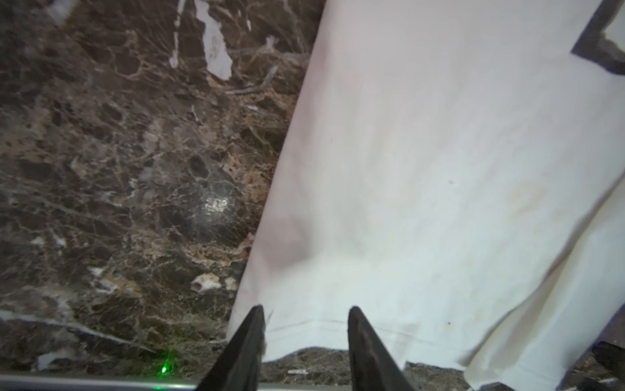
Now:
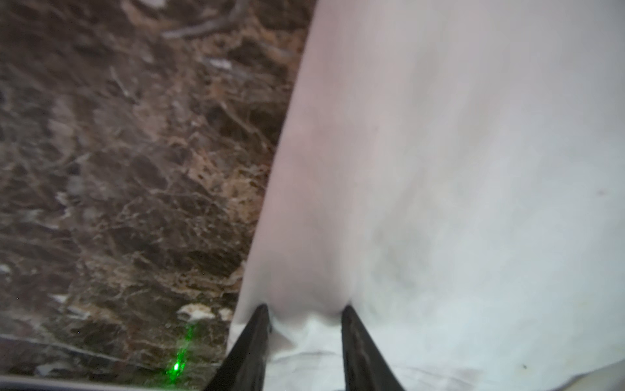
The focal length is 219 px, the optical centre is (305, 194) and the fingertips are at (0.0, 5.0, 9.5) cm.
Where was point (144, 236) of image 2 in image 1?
[183, 212]
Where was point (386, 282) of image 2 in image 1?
[345, 243]
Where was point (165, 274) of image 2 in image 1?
[190, 245]
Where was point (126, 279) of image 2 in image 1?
[158, 250]
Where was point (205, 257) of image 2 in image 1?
[223, 230]
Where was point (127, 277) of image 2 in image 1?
[160, 248]
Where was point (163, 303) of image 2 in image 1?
[182, 273]
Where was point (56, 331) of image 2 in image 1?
[79, 308]
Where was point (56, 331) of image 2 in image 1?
[78, 309]
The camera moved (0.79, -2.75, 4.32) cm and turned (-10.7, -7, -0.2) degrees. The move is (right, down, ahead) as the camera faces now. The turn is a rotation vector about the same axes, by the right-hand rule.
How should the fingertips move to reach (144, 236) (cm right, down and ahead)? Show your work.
In image 1: (183, 212)
Lens distortion: small
Corrected for the turn = (183, 212) rotated by (10.7, 7, 0.2) degrees = (216, 171)
Shift in x = 216 - 144 = 72 px
Pixels from centre = 216 - 305 = -89 px
Depth = (focal length × move right - pixels from centre × move ahead) / shift = (219 × 0.79 - (-89) × 4.32) / 72 = (173.01 - (-384.48)) / 72 = 557.49 / 72 = 7.7 cm
Right of the camera = (x - centre x) × depth / focal length = (144 - 305) × 7.7 / 219 = -5.7 cm
Down from the camera = (y - centre y) × depth / focal length = (236 - 194) × 7.7 / 219 = 1.5 cm
From the fingertips = (right, down, depth) - fingertips = (-5.7, 1.5, 7.7) - (0.0, 5.0, 9.5) = (-5.7, -3.5, -1.8) cm
Between the fingers? no
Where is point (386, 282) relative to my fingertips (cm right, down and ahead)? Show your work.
In image 1: (345, 243)
Lens distortion: small
Corrected for the turn = (345, 243) rotated by (10.7, 7, 0.2) degrees = (372, 202)
Shift in y = 202 - 282 = -80 px
Pixels from centre = 202 - 194 = 8 px
Depth = (focal length × move down - pixels from centre × move ahead) / shift = (219 × (-2.75) - 8 × 4.32) / (-80) = (-602.25 - 34.56) / (-80) = -636.81 / (-80) = 8.0 cm
Right of the camera ≈ 2.9 cm
Down from the camera ≈ 3.0 cm
From the fingertips = (right, down, depth) - fingertips = (2.9, 3.0, 8.0) - (0.0, 5.0, 9.5) = (2.9, -2.0, -1.5) cm
Between the fingers? no
